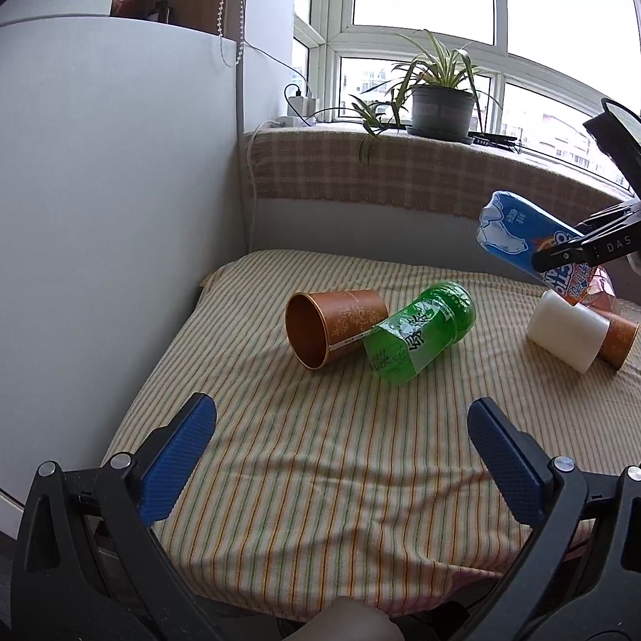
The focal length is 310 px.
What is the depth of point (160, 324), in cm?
37.4
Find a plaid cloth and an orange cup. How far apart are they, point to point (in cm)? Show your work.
Plaid cloth: at (424, 174), depth ≈ 48.0 cm
Orange cup: at (325, 323), depth ≈ 25.1 cm
Gap in the image plane ≈ 29.7 cm
Depth gap = 48.0 − 25.1 = 22.9 cm
Distance = √(gap in the image plane² + depth gap²) = √(29.7² + 22.9²) = 37.5 cm
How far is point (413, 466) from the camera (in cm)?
20.9
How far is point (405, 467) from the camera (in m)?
0.208
